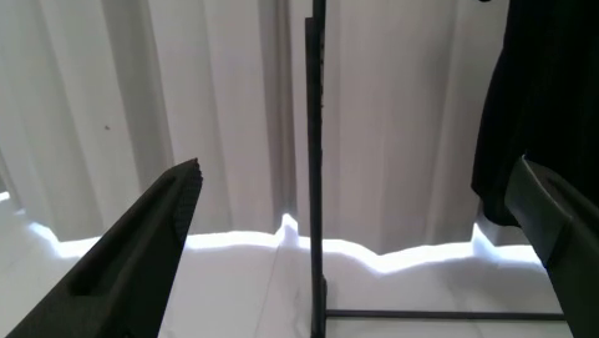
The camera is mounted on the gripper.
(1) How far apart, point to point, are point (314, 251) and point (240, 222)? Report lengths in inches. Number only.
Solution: 20.1
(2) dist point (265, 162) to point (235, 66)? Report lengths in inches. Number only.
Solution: 11.1
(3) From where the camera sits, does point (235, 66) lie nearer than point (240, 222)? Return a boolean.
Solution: true
